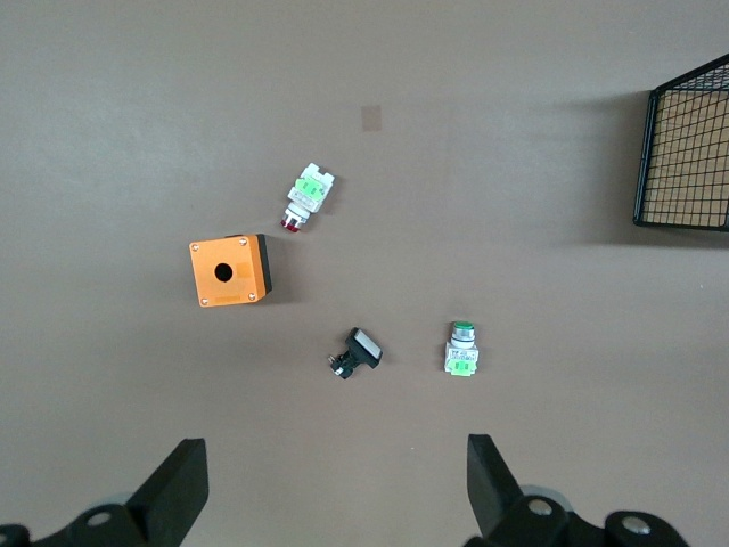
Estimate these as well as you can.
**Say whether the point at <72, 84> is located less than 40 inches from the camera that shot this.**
yes

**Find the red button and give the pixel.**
<306, 195>

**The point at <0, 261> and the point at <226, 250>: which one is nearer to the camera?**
the point at <226, 250>

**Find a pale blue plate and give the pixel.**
not in frame

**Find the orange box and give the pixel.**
<229, 270>

